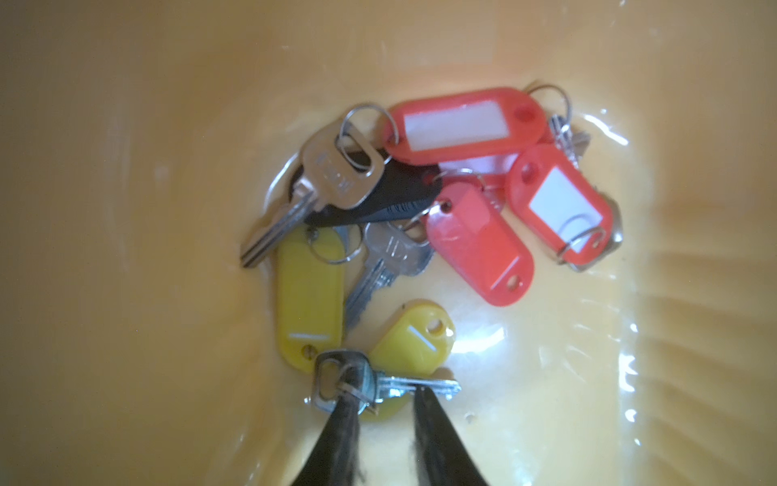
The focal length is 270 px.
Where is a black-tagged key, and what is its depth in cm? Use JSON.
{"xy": [406, 191], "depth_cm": 8.5}
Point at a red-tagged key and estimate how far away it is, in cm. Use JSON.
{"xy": [470, 235], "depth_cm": 8.7}
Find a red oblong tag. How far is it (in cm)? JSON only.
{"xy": [492, 122], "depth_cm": 8.4}
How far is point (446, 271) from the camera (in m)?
0.098
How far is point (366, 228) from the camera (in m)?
0.091
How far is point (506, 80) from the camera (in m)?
0.084
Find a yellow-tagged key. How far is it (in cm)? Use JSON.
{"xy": [308, 279], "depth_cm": 9.1}
